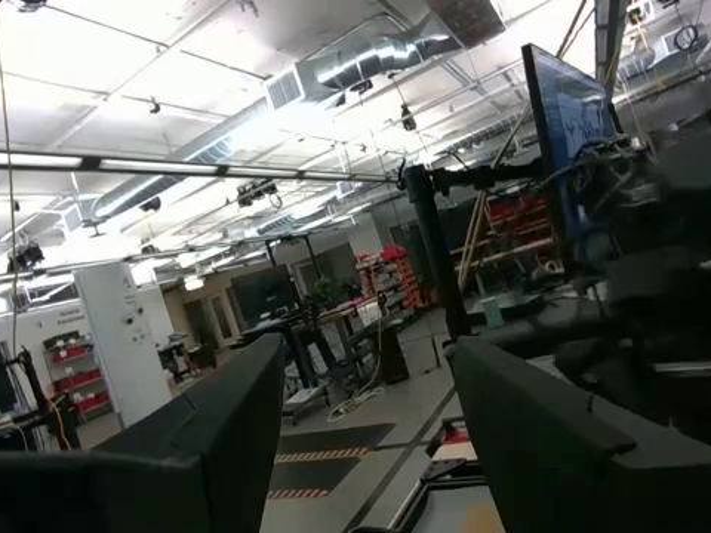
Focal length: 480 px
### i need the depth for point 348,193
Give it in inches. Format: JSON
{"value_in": 229.0}

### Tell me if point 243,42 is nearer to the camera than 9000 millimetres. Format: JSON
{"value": true}

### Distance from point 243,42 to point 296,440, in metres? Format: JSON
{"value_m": 3.210}

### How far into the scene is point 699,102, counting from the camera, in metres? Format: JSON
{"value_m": 4.907}

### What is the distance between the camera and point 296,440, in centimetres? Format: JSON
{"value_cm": 386.7}

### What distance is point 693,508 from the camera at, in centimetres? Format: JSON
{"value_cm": 4.7}

